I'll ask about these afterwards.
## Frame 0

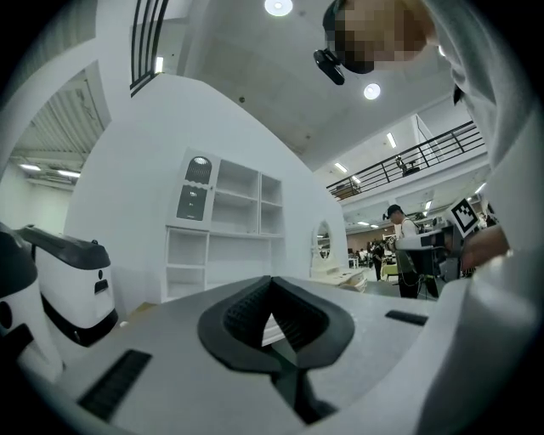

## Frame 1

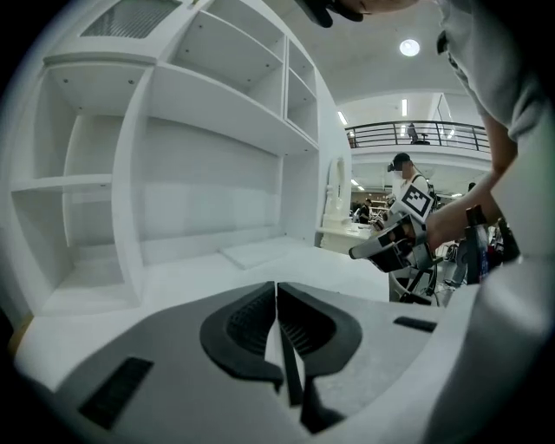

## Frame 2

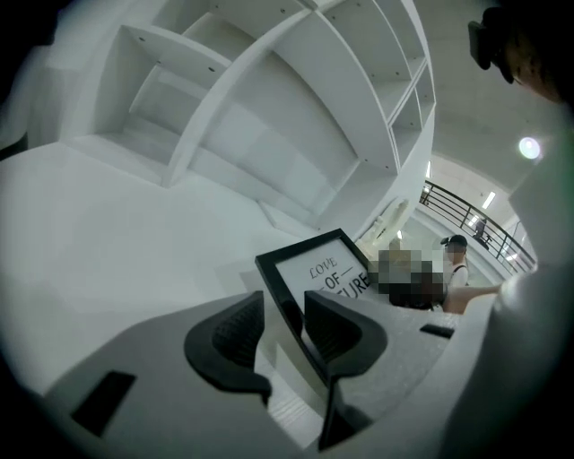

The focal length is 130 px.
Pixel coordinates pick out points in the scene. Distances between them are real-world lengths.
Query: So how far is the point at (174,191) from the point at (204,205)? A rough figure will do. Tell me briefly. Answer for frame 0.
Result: Close to 23 cm.
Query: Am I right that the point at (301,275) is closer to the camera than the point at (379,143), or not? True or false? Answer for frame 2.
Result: True
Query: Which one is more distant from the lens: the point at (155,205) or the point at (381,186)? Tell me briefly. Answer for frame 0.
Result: The point at (381,186), by depth.
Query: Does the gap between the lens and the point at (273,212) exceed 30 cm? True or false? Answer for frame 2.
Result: True
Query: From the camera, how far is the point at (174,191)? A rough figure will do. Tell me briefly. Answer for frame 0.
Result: About 76 cm.
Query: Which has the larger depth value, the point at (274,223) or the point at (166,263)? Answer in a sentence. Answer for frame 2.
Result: The point at (274,223) is the more distant one.
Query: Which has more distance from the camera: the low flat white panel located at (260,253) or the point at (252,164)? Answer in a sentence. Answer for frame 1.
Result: It would be the point at (252,164).
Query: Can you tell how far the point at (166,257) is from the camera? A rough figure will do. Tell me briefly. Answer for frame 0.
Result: 66 cm or so.
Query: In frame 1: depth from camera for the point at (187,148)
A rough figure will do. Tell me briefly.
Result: Approximately 41 cm.
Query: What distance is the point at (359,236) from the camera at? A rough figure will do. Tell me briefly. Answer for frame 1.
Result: Roughly 97 cm.
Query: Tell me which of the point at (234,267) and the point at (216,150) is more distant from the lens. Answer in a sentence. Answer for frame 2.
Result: I think the point at (216,150).
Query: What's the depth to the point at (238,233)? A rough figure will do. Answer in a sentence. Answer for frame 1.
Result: Its depth is about 60 cm.
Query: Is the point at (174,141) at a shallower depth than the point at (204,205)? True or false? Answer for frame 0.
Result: False
